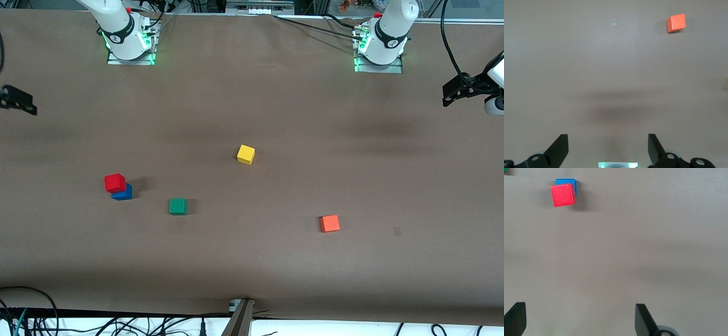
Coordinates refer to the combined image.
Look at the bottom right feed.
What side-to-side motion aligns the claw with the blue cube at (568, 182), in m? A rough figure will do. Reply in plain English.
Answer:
Something like 0.06 m to the left.
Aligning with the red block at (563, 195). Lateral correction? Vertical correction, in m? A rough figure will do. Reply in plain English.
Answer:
0.06 m to the left and 0.13 m up.
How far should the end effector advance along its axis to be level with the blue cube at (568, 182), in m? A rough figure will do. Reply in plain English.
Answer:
The blue cube at (568, 182): 0.34 m.
